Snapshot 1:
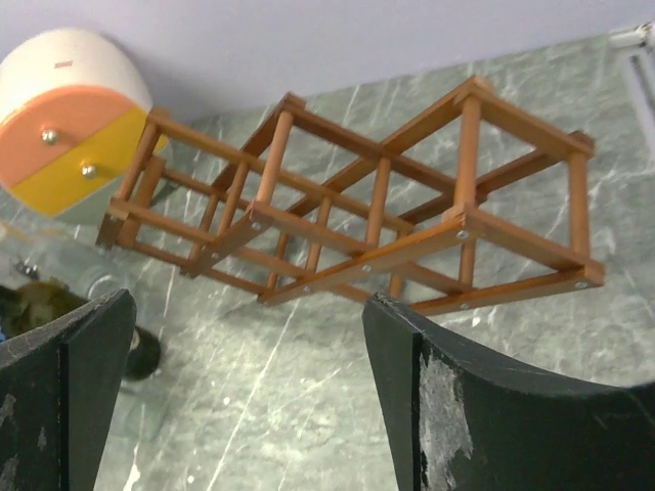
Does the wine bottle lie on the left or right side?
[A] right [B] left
[B] left
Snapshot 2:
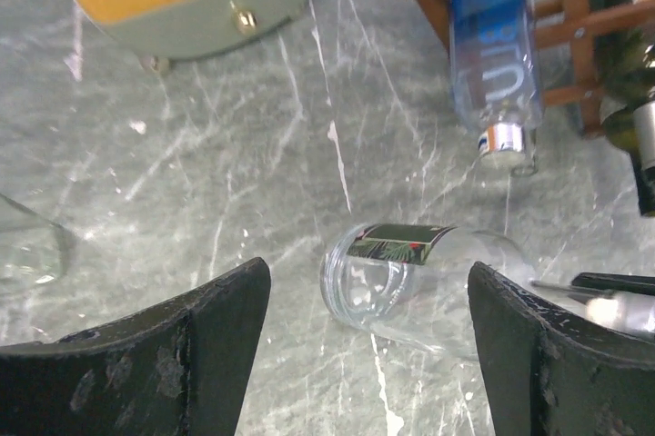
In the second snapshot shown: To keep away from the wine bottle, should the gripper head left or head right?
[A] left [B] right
[A] left
